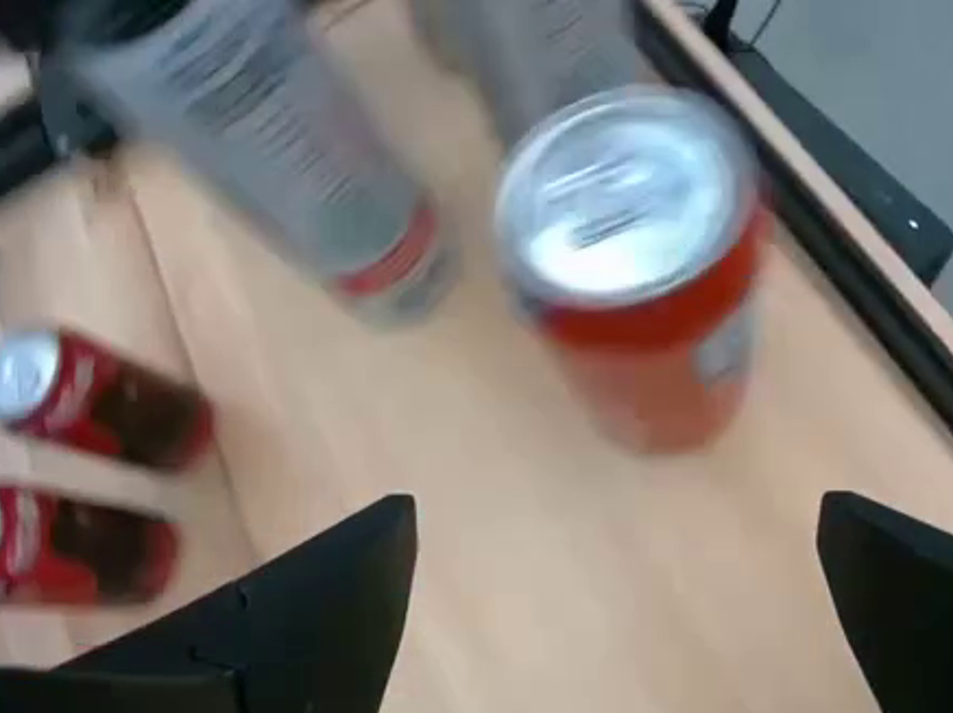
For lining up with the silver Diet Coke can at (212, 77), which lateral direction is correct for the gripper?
left

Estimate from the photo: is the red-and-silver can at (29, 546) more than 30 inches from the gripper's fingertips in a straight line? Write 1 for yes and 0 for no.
0

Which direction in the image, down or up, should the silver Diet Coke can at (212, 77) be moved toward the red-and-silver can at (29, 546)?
down

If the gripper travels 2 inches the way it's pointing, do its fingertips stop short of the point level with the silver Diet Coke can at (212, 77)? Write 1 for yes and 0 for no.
1

